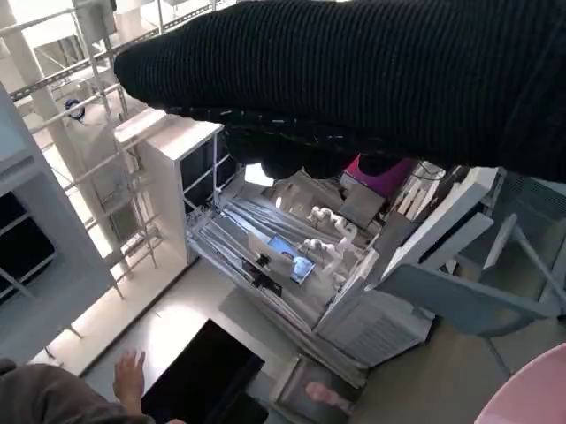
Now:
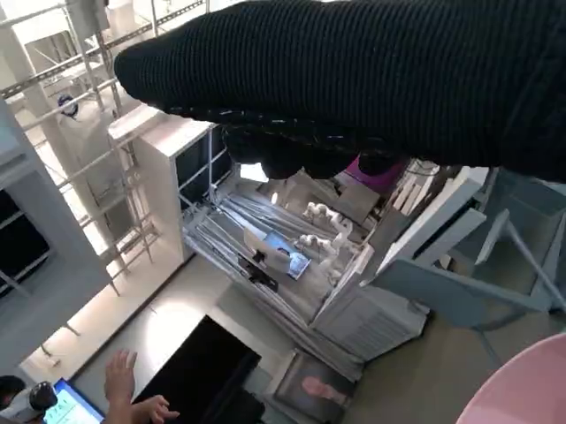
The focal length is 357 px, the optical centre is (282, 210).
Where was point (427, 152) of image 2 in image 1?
on the gripper
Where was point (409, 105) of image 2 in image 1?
on the gripper
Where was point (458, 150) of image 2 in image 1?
on the gripper
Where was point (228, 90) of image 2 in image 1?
on the gripper
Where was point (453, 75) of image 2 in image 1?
on the gripper
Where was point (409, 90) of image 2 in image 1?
on the gripper
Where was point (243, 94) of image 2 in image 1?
on the gripper
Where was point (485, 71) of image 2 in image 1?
on the gripper
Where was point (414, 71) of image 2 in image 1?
on the gripper
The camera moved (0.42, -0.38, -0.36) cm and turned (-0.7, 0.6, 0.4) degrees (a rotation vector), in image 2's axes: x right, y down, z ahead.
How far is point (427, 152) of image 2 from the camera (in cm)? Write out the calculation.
In image 1: it moves with the camera, so can't triangulate
Depth by eye: about 6.0 cm
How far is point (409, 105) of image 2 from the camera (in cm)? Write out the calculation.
In image 1: it moves with the camera, so can't triangulate
Depth by eye: about 5.7 cm
